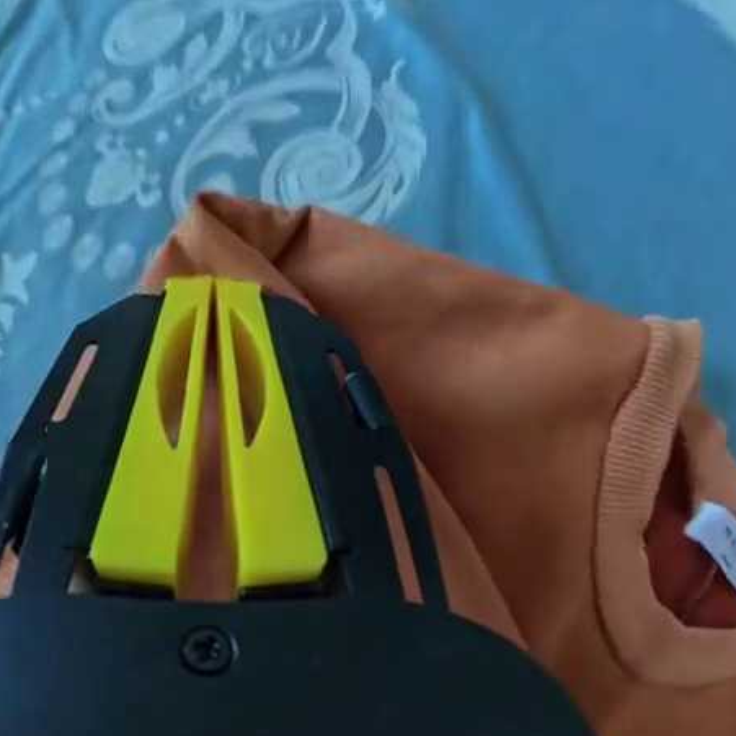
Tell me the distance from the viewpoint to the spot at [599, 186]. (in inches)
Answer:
11.0 in
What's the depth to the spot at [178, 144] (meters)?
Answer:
0.271 m
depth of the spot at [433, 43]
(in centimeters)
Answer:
29.1 cm
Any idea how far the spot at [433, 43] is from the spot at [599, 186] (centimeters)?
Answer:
15.5 cm
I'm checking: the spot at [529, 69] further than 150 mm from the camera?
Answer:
Yes
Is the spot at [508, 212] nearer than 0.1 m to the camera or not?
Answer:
No
